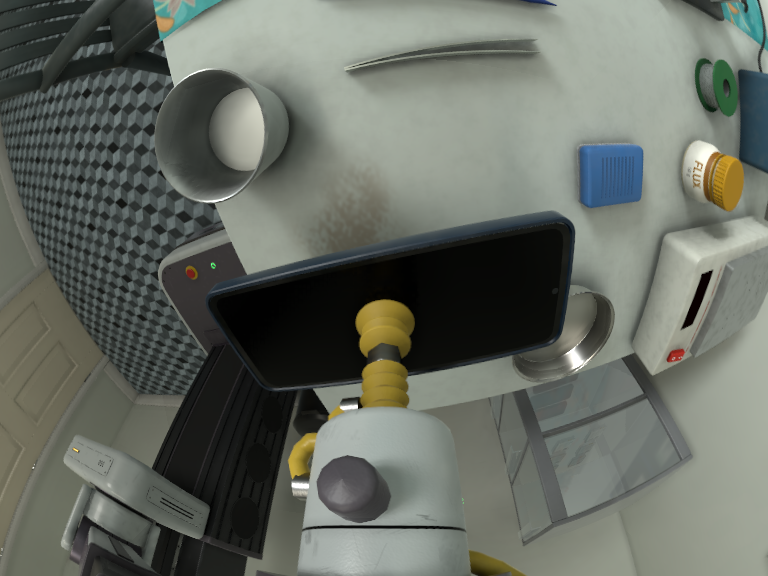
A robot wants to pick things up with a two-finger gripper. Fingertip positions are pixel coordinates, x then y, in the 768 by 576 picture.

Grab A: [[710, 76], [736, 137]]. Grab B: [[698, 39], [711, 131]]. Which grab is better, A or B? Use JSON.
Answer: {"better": "B", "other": "finger_hits_object"}

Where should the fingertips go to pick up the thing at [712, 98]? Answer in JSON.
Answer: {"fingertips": [[705, 47], [714, 123]]}

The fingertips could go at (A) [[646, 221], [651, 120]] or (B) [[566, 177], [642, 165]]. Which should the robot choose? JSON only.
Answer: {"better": "B", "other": "misses"}

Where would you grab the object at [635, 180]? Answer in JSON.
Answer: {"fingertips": [[606, 128], [606, 213]]}

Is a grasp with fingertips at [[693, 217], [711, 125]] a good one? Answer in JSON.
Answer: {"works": true}

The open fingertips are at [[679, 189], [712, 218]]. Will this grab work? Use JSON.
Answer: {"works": false, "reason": "slips"}

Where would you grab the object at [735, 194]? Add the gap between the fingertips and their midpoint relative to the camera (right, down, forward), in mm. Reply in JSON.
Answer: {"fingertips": [[699, 212], [713, 134]], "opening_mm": 75, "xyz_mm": [285, -100, 128]}

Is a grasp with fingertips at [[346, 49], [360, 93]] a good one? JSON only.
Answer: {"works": false, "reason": "off_balance"}

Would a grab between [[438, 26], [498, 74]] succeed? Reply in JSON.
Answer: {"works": false, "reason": "slips"}

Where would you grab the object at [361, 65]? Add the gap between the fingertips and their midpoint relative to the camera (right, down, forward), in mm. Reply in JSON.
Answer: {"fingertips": [[436, 30], [448, 74]], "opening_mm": 30, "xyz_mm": [34, -138, 130]}

